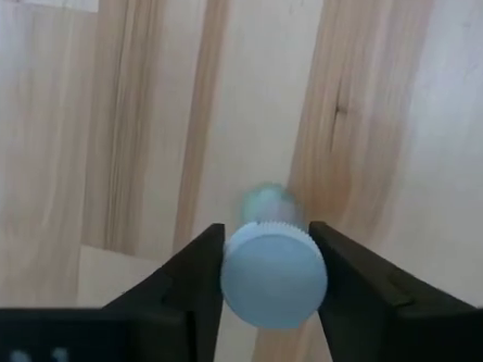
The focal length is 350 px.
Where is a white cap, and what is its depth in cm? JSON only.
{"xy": [274, 281], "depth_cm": 8.5}
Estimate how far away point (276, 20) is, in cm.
13.0
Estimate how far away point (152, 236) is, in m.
0.155
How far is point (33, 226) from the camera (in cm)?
16.4
